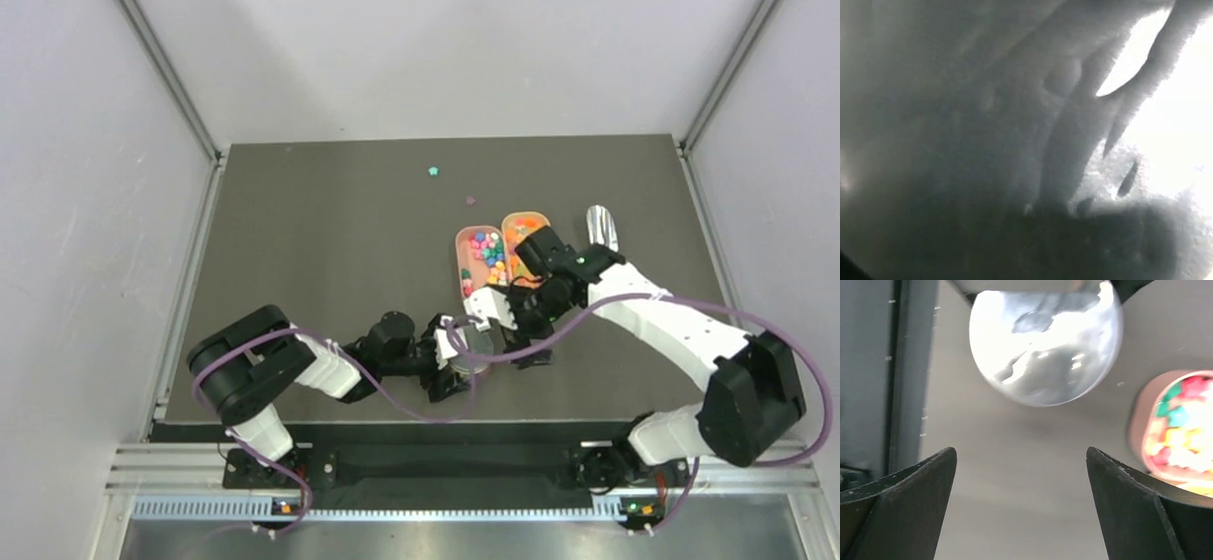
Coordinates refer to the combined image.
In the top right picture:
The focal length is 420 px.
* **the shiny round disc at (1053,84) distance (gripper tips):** 9.1cm.
